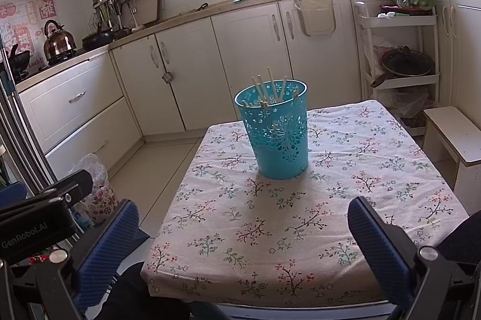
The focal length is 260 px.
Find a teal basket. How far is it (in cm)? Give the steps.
Location: (277, 127)
Endpoints: (248, 135), (306, 126)
Span in pixels = sqrt((306 - 248)^2 + (135 - 126)^2) = 59 px
Actual span ≈ 10.4 cm
Distance = focal length * actual span / span in pixels = 260 * 10.4 / 59 = 45.8 cm
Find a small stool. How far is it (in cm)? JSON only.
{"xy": [452, 135], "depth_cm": 66.6}
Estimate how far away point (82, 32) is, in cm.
177.0
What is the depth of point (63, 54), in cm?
132.1
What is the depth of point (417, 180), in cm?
35.6
